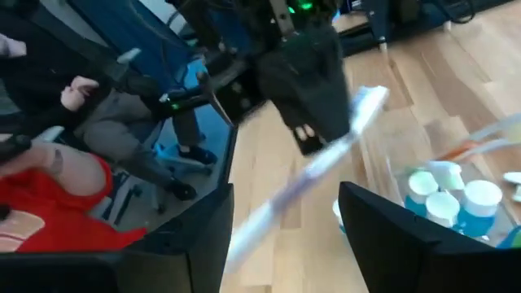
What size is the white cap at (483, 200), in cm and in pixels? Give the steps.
True size ≈ 2.7 cm
Opposite edges: (483, 181), (483, 216)
Size in pixels = 216 - 181 = 35 px
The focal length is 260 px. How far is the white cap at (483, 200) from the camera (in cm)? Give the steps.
Depth = focal length · true size / size in pixels = 260 · 2.7 / 35 = 20.1 cm
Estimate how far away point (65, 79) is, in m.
1.371
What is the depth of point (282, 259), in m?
0.334
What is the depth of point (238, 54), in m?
0.215
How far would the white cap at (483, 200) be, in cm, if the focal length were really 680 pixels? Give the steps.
Depth = focal length · true size / size in pixels = 680 · 2.7 / 35 = 52.5 cm
